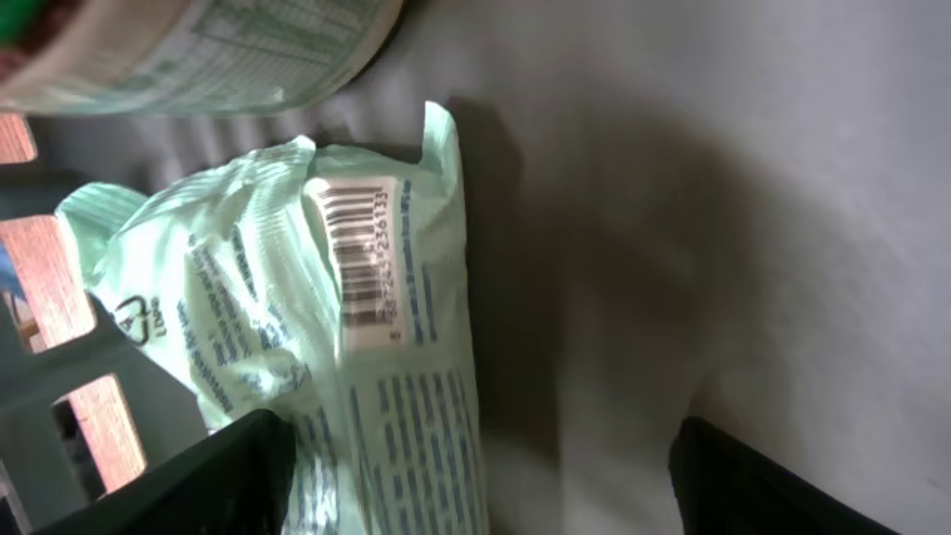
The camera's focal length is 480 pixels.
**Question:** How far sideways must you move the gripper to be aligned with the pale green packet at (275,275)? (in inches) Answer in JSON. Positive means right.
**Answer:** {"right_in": -1.4}

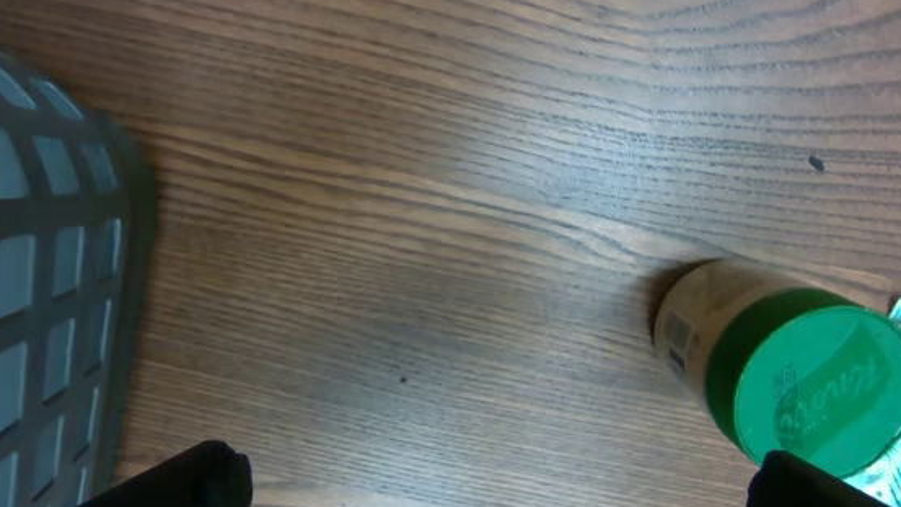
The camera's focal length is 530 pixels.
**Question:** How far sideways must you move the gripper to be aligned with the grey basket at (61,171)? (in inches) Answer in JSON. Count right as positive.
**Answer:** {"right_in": -5.2}

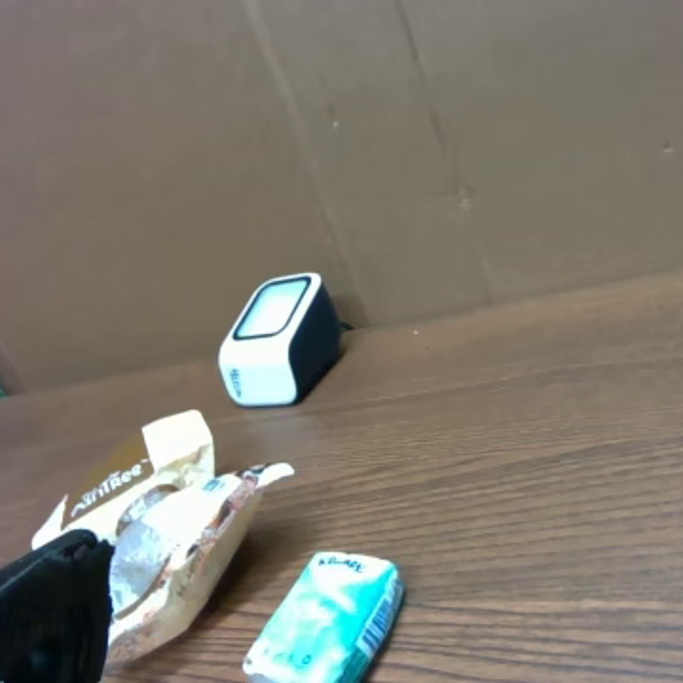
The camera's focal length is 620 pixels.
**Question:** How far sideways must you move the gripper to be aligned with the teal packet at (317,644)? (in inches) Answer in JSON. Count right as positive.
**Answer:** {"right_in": -2.2}

